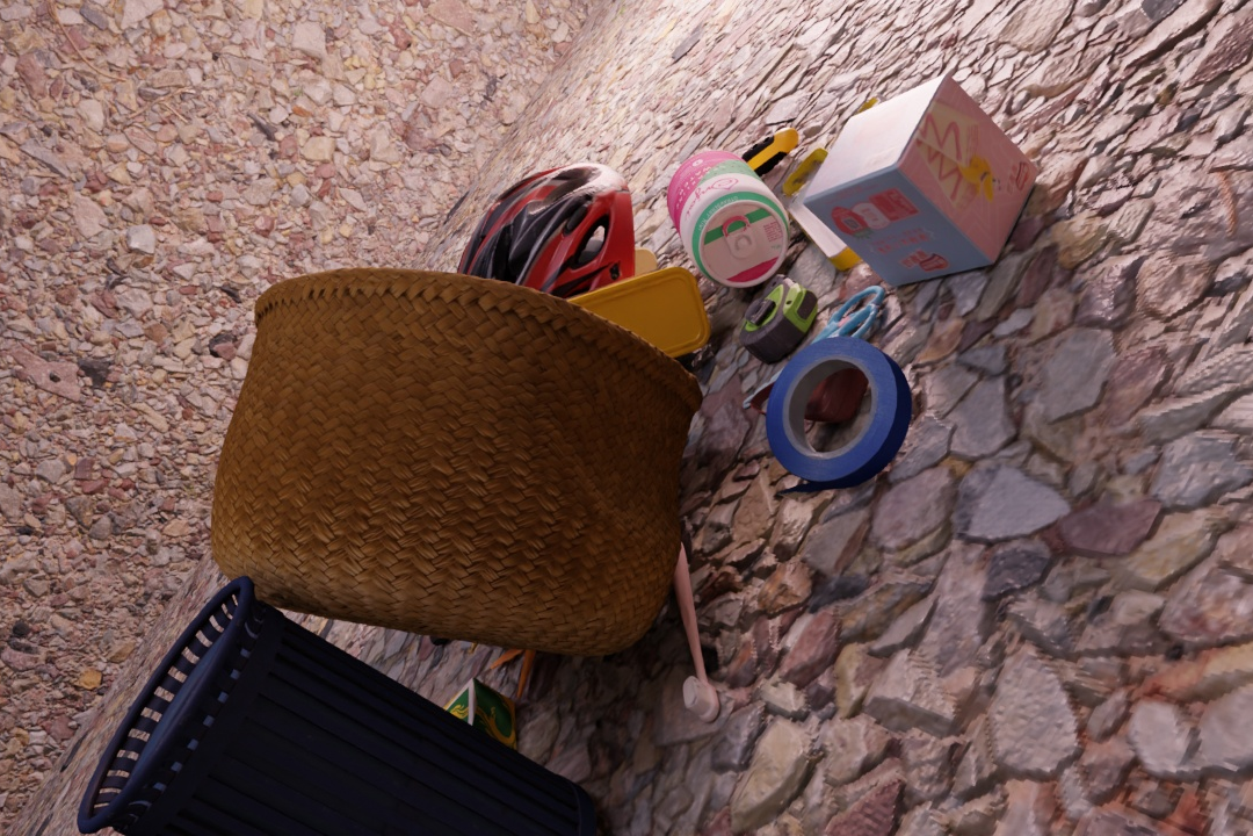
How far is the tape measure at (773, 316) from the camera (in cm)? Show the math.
Edges: (802, 286), (752, 355)
Actual span across the line of sight ~ 6.5 cm
Span in pixels = sqrt((802 - 752)**2 + (355 - 286)**2) = 85 px
Focal length ~ 1060 px
Distance from the camera = focal length * actual span / span in pixels = 1060 * 6.5 / 85 = 81.1 cm
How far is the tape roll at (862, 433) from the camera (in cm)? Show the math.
Edges: (838, 336), (838, 488)
Actual span across the line of sight ~ 9.1 cm
Span in pixels = 488 - 336 = 152 px
Distance from the camera = focal length * actual span / span in pixels = 1060 * 9.1 / 152 = 63.5 cm
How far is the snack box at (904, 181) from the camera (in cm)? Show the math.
Edges: (850, 117), (994, 262)
Actual span across the line of sight ~ 13.0 cm
Span in pixels = sqrt((994 - 850)**2 + (262 - 117)**2) = 204 px
Distance from the camera = focal length * actual span / span in pixels = 1060 * 13.0 / 204 = 67.5 cm
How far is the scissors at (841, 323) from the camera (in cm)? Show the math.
Edges: (761, 411), (884, 290)
Actual span across the line of sight ~ 12.3 cm
Span in pixels = sqrt((884 - 761)**2 + (411 - 290)**2) = 173 px
Distance from the camera = focal length * actual span / span in pixels = 1060 * 12.3 / 173 = 75.4 cm
